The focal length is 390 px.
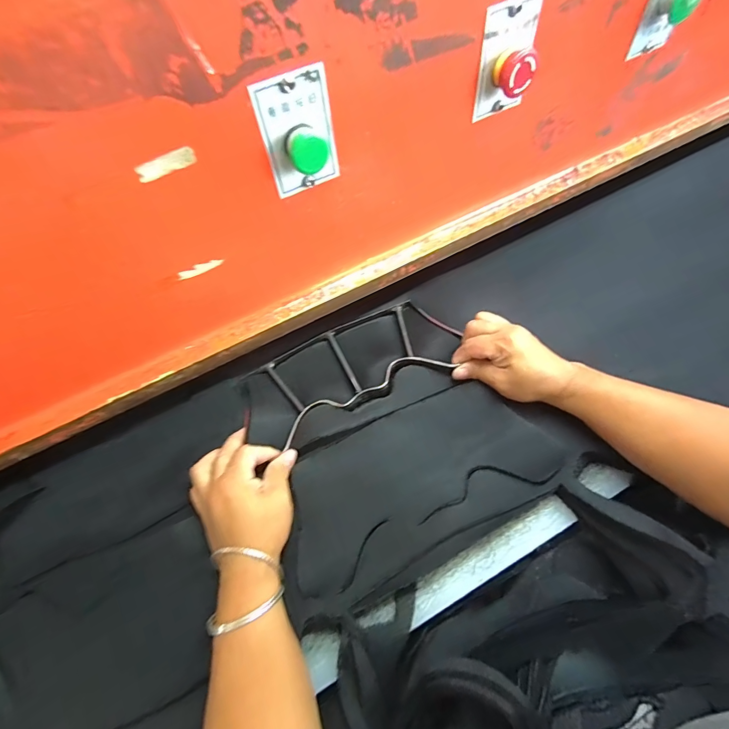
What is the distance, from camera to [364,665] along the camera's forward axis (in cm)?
32.8

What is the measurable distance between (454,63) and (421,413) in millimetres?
327

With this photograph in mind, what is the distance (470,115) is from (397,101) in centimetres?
9.0

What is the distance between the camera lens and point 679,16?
1.262 ft

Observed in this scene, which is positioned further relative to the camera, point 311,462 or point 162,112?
point 311,462

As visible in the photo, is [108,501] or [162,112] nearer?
[162,112]

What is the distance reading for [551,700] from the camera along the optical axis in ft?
0.990

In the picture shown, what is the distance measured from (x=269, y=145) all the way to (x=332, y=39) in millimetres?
86

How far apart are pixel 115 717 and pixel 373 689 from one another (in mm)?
210

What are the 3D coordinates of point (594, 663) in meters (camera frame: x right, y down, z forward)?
(0.194, 0.252, 0.327)

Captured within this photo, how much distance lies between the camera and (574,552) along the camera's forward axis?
39.9 cm

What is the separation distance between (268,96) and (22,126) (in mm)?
156

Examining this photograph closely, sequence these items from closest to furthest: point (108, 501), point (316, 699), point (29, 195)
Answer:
point (29, 195), point (316, 699), point (108, 501)

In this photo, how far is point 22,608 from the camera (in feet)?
1.148

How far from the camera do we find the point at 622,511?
1.166 ft

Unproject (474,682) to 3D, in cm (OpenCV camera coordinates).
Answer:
(7.8, 22.5, 27.5)

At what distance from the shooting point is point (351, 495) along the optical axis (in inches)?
15.51

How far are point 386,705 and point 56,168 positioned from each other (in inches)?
18.57

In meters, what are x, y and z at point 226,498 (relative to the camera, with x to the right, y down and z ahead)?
(-0.121, 0.117, 0.338)

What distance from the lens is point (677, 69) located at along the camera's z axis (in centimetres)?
48.1

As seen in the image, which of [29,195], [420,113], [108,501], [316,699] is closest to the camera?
[29,195]

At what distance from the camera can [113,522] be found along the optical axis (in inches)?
15.38

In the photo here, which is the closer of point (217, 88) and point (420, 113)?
point (217, 88)
